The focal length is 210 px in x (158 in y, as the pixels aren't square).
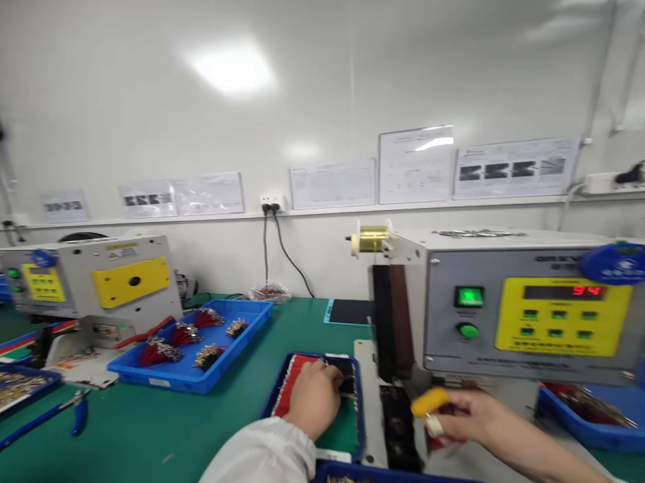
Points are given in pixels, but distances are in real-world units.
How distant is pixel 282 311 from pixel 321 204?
0.536 m

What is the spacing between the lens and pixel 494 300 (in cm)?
23.0

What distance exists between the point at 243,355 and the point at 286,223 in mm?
563

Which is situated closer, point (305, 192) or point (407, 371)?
point (407, 371)

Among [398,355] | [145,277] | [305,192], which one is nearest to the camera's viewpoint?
[398,355]

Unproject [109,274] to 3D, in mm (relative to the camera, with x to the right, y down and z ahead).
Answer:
(-470, 97, 424)

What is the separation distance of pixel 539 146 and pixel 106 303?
125.3 centimetres

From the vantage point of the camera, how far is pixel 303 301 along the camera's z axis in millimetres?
861

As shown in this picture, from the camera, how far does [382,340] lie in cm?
29.8

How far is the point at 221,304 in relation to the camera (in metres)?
0.738

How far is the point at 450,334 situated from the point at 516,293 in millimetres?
85

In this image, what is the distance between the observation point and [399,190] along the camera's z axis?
0.736 metres

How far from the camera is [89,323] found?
0.516m

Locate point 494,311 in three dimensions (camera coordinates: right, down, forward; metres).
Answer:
(0.173, 0.095, 0.233)

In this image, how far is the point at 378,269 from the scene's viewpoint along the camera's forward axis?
0.323 meters

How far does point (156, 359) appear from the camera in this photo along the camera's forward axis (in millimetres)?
465

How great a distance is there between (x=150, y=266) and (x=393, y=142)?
86.0 cm

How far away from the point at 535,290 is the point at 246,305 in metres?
0.740

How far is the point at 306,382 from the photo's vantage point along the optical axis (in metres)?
0.359

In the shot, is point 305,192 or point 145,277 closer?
point 145,277

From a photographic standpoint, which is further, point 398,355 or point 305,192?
point 305,192

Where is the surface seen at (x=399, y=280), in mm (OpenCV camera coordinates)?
(108, 73, 312)

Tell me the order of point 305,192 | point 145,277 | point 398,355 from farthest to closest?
point 305,192 > point 145,277 > point 398,355
